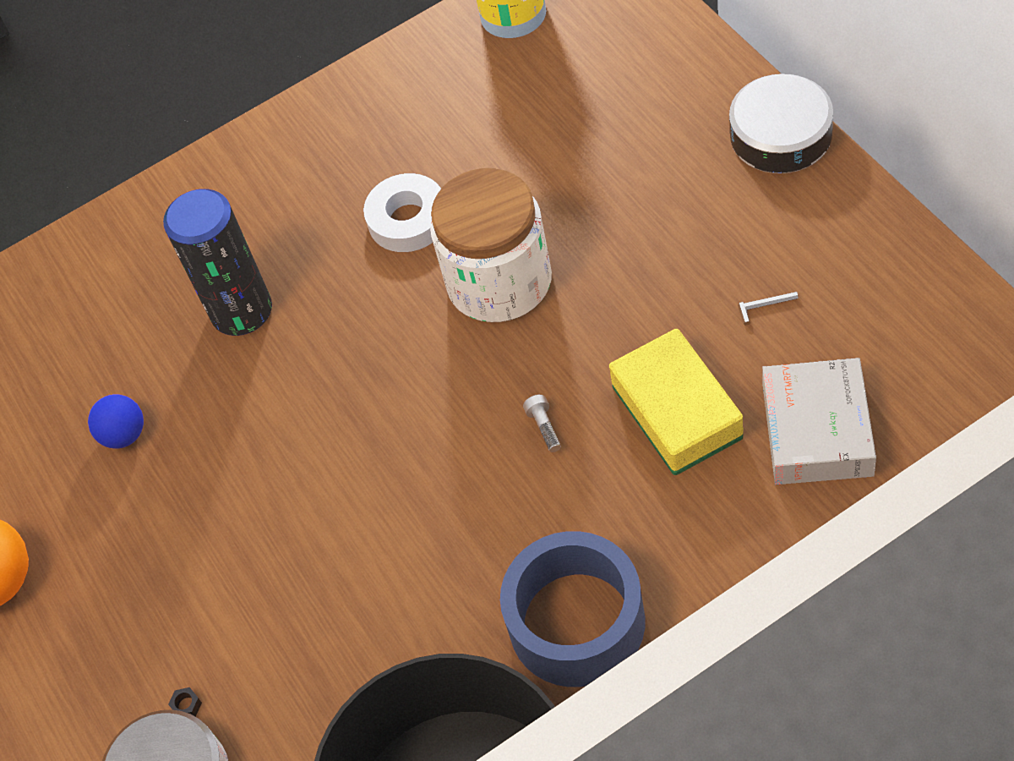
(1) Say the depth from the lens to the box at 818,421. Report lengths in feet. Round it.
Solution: 4
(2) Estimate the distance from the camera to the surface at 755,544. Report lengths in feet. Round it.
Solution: 4
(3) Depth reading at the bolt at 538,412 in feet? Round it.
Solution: 4
